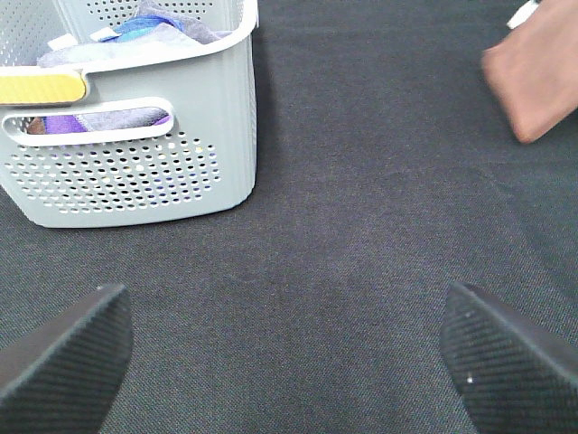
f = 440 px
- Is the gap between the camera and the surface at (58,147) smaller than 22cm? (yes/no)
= no
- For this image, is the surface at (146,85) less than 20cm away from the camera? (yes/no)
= no
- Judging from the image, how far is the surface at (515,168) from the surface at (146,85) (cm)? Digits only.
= 37.2
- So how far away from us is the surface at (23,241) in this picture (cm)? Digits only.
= 41.9
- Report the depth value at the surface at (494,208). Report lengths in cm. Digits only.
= 43.3
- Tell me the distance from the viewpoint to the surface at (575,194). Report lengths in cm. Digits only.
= 44.2
